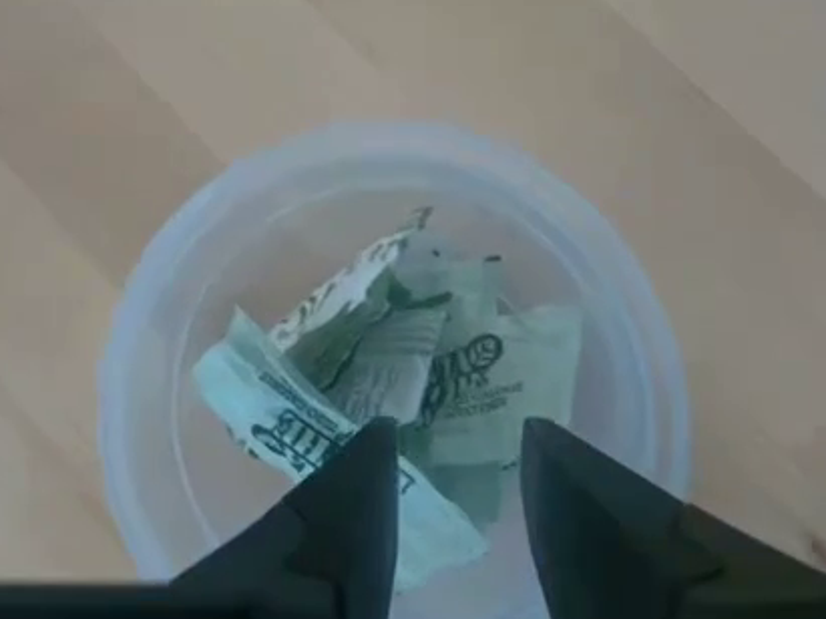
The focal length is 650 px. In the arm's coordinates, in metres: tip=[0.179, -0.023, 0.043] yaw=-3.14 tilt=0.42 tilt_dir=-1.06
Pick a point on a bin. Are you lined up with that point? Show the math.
Bin: pixel (394, 376)
Spot straight below the gripper: (465, 431)
Gap right in the picture: about -0.013 m
Gap up in the picture: about 0.011 m
Picture right, in the arm's axes = (cos(yaw), sin(yaw)) = (cos(-3.14), sin(-3.14)) = (-1.000, -0.002)
Picture up, in the arm's axes = (-sin(yaw), cos(yaw)) = (0.002, -1.000)
Move = gap right * picture right + gap up * picture up = -0.013 * (-1.000, -0.002) + 0.011 * (0.002, -1.000) = (0.013, -0.011) m
Target = tip + move = (0.179, -0.023) + (0.013, -0.011) = (0.192, -0.034) m
Length of the move = sqrt(0.013^2 + (-0.011)^2) = 0.017 m
Lined up (within 0.02 m)? 0.017 < 0.02, so yes
